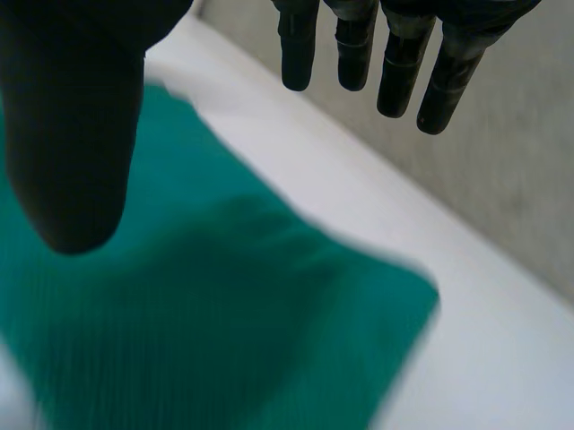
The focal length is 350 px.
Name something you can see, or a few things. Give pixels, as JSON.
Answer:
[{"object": "towel", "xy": [223, 313]}]

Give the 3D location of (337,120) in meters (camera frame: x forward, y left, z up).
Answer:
(0.671, -0.102, 0.174)

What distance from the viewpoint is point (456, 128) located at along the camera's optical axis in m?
0.56

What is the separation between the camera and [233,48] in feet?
2.44

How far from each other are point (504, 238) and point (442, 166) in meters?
0.15

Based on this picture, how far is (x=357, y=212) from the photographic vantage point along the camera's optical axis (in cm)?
46.8

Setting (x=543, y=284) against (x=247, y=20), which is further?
(x=247, y=20)

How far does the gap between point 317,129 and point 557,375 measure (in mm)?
455

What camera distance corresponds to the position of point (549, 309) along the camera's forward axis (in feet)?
1.60

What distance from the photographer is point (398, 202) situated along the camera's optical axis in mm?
533

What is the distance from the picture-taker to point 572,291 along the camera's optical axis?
0.51 m

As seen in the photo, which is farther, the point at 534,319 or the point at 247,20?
the point at 247,20

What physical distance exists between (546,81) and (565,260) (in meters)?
0.26

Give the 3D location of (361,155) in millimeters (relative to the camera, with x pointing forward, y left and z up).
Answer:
(600, -132, 96)

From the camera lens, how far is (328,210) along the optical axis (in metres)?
0.44

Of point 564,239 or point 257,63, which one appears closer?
point 564,239

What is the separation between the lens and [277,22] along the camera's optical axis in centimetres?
71.9

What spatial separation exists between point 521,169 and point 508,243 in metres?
0.11
